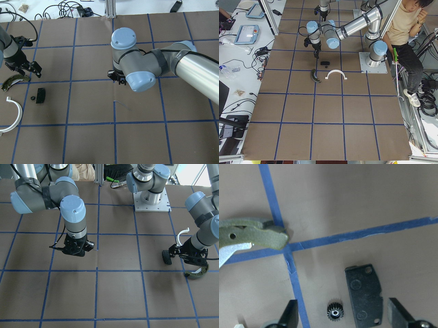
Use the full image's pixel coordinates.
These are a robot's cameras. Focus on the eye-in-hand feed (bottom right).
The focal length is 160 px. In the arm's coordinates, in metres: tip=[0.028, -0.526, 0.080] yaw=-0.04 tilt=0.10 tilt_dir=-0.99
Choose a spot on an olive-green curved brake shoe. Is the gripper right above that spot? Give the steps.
Olive-green curved brake shoe: at (256, 233)
Spot straight below the gripper: (337, 284)
Error right in the picture ≈ -0.086 m
Error up in the picture ≈ 0.071 m
Picture right, in the arm's axes = (cos(yaw), sin(yaw)) = (cos(-0.04), sin(-0.04)) = (0.999, -0.040)
Picture up, in the arm's axes = (-sin(yaw), cos(yaw)) = (0.040, 0.999)
Move = error right · picture right + error up · picture up = -0.086 · (0.999, -0.040) + 0.071 · (0.040, 0.999) = (-0.083, 0.074) m
Target = tip + move = (0.028, -0.526) + (-0.083, 0.074) = (-0.055, -0.452) m
Distance to move = √((-0.083)² + 0.074²) = 0.111 m
Lined up (within 0.02 m)? 0.111 ≥ 0.02, so no
